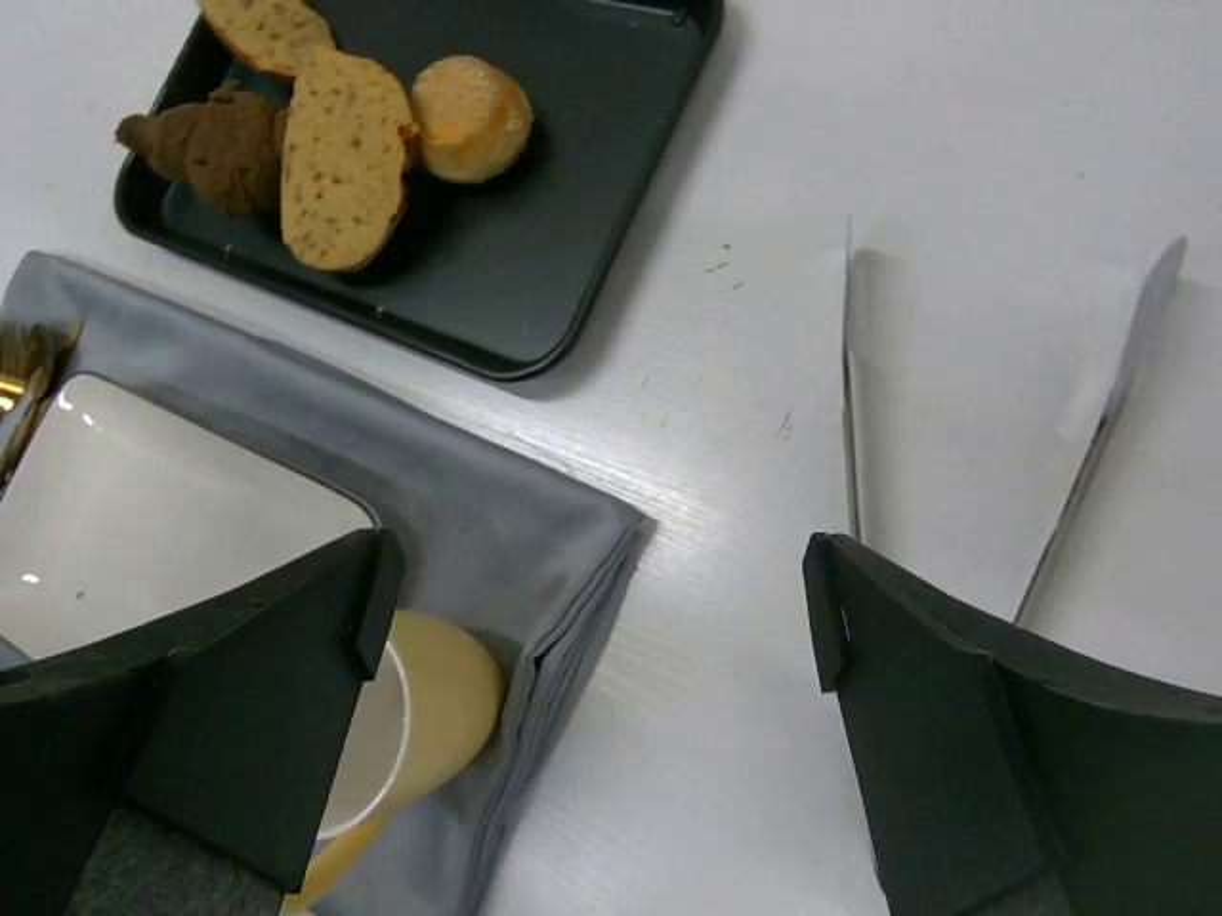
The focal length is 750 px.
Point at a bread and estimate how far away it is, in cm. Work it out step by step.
Location: (472, 113)
Opposite edges: (462, 56), (486, 180)
Span in the image = sqrt((486 - 462)^2 + (180 - 56)^2) = 126 px
Actual span ≈ 6.4 cm
Distance from the camera = focal length * actual span / span in the image = 750 * 6.4 / 126 = 38.1 cm
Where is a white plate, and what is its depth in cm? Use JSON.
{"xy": [138, 514], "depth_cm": 41.8}
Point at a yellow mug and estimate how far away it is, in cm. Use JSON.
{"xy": [426, 714], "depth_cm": 26.5}
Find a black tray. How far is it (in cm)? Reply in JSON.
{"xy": [485, 281], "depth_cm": 40.1}
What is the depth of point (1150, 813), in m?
0.056
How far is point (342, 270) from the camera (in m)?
0.410
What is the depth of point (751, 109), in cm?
37.6
